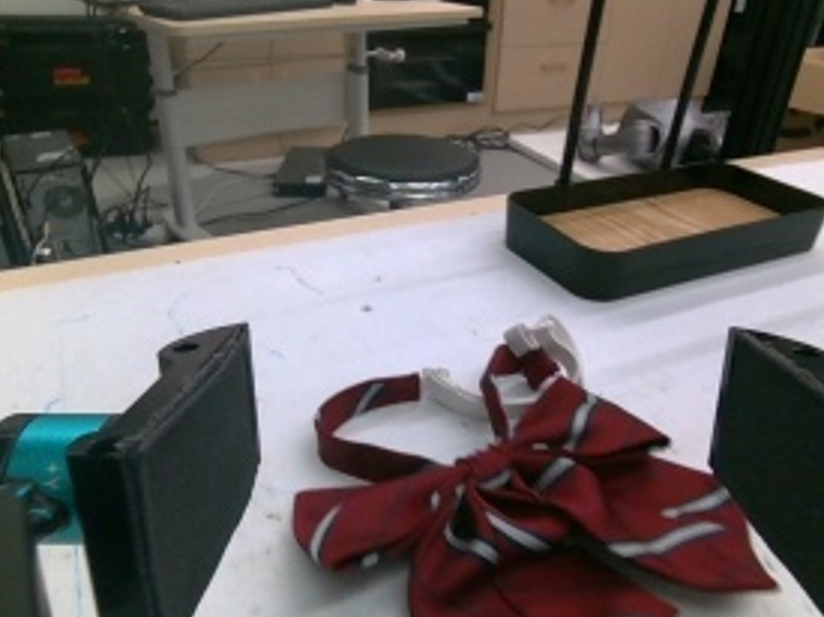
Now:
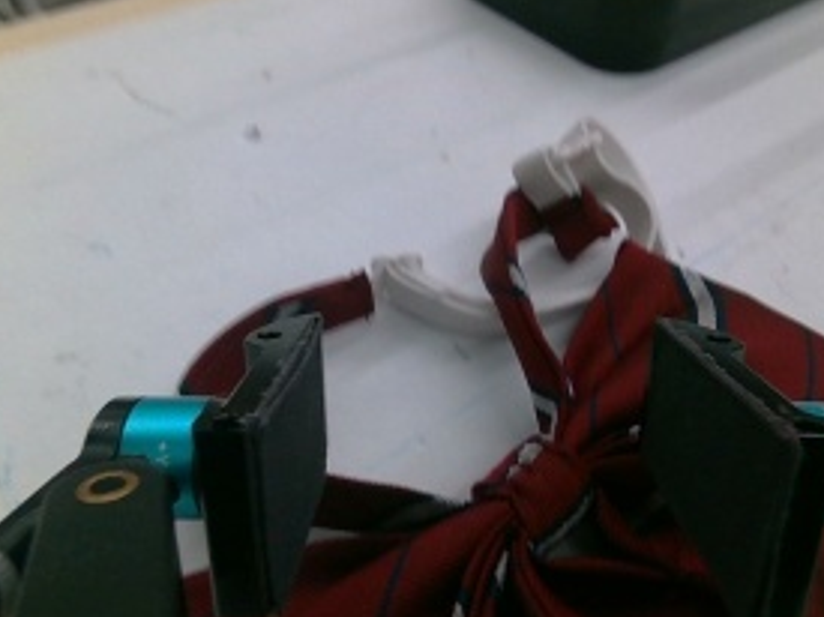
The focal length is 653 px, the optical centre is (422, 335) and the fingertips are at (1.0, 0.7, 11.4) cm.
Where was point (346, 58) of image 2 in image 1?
[426, 274]
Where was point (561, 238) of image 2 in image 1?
[529, 375]
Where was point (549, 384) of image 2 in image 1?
[501, 430]
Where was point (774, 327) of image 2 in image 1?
[619, 417]
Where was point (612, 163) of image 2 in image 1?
[559, 337]
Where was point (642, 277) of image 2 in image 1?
[565, 393]
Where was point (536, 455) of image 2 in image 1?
[486, 449]
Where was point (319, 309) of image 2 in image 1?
[391, 390]
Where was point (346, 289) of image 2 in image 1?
[406, 380]
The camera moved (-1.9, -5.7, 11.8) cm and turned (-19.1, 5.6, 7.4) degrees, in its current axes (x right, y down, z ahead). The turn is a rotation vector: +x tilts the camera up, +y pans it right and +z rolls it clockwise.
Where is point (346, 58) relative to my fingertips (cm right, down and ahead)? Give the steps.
In image 1: (426, 274)
Lens distortion: small, but the shift is too small to rely on once the turn is undone
Estimated depth ≈ 22.6 cm
Right of the camera = (x − centre x) × depth ÷ focal length = (346 − 422) × 22.6 ÷ 653 = -2.6 cm
Down from the camera = (y − centre y) × depth ÷ focal length = (58 − 335) × 22.6 ÷ 653 = -9.6 cm
From the fingertips = (right, down, depth) − fingertips = (-2.6, -9.6, 22.6) − (1.0, 0.7, 11.4) = (-3.6, -10.3, 11.2) cm
Would closing now pinch that exact spot? no
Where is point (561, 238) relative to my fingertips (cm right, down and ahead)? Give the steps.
In image 1: (529, 375)
Lens distortion: small
With the camera's turn undone = (529, 375) rotated by (19.1, -5.6, -7.4) degrees = (457, 143)
Disparity in x = 457 − 561 = -104 px
Pixels from centre = 457 − 422 = 35 px
Depth = (focal length × move right − pixels from centre × move ahead) ÷ disparity = (653 × (-1.9) − 35 × 11.8) ÷ (-104) = (-1240.7 − 413) ÷ (-104) = -1653.7 ÷ (-104) = 15.9 cm
Right of the camera = (x − centre x) × depth ÷ focal length = (561 − 422) × 15.9 ÷ 653 = 3.4 cm
Down from the camera = (y − centre y) × depth ÷ focal length = (238 − 335) × 15.9 ÷ 653 = -2.4 cm
From the fingertips = (right, down, depth) − fingertips = (3.4, -2.4, 15.9) − (1.0, 0.7, 11.4) = (2.4, -3.1, 4.5) cm
Would closing now pinch that exact spot? no
